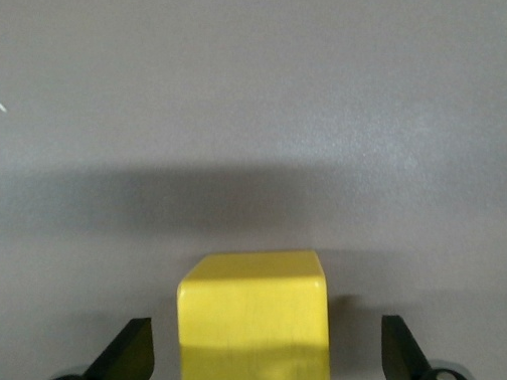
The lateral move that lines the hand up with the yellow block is 2 millimetres left.
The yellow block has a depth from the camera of 126 millimetres.
